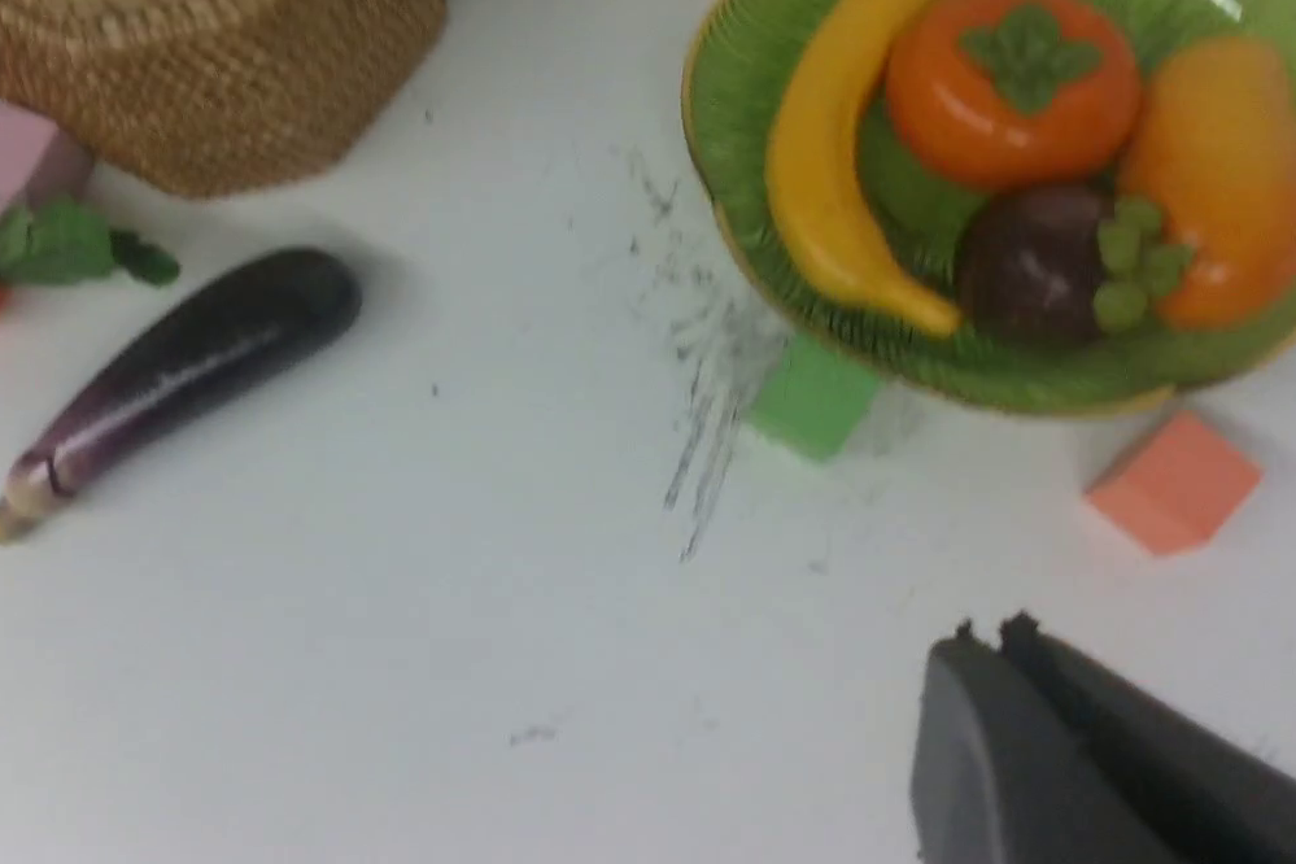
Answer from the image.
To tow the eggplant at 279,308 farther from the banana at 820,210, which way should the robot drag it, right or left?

Left

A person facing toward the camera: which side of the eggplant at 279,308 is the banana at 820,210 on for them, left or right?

Left

